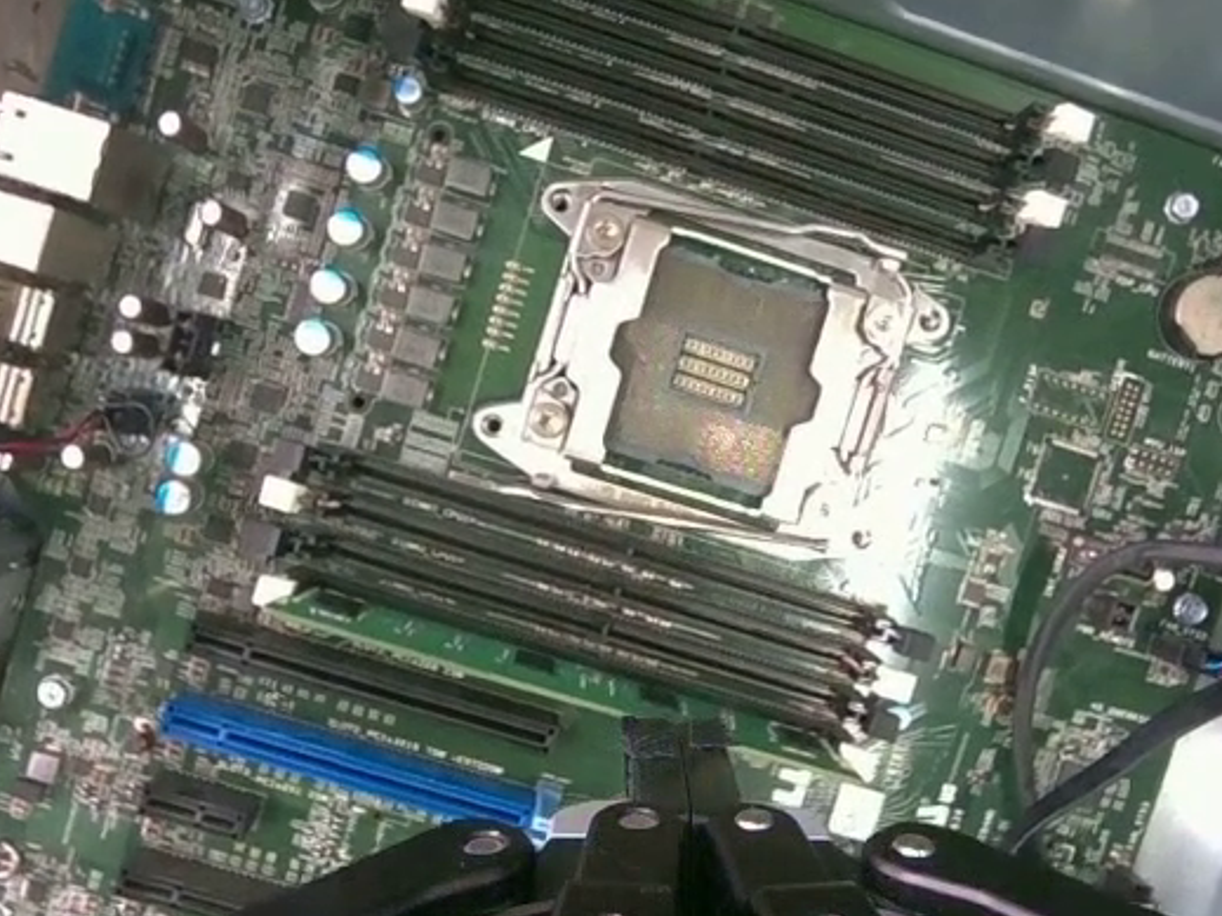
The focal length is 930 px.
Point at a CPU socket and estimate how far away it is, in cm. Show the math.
Location: (721, 347)
Endpoints: (545, 328), (887, 408)
Size in the image = sqrt((887 - 545)^2 + (408 - 328)^2) = 351 px
Real size: about 8.5 cm
Depth = focal length * real size / size in the image = 930 * 8.5 / 351 = 22.5 cm
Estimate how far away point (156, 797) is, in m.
0.219
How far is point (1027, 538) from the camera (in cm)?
23.4
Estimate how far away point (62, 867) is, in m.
0.228
